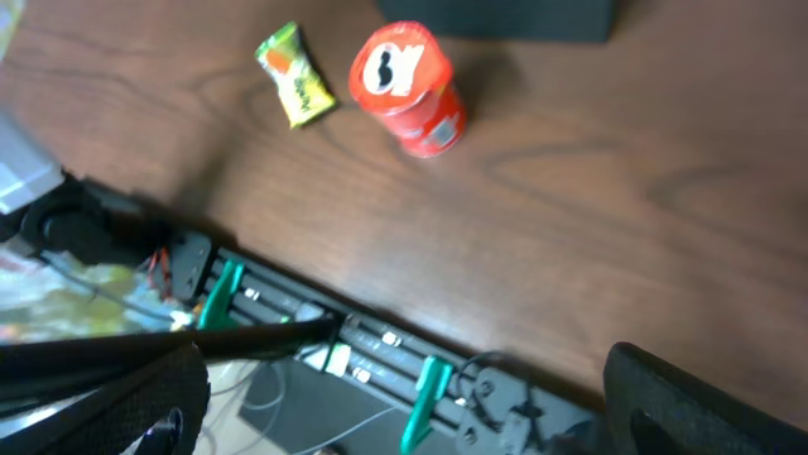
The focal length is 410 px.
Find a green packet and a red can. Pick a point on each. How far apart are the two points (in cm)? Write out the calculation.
Green packet: pixel (307, 100), depth ≈ 43.1 cm
Red can: pixel (402, 87), depth ≈ 30.1 cm
Difference in the image plane ≈ 10.4 cm
Depth difference = 43.1 − 30.1 = 13.0 cm
Total distance = √(difference in the image plane² + depth difference²) = √(10.4² + 13.0²) = 16.6 cm
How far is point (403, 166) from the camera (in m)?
0.397
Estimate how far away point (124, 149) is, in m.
0.553
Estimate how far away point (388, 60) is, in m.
0.309
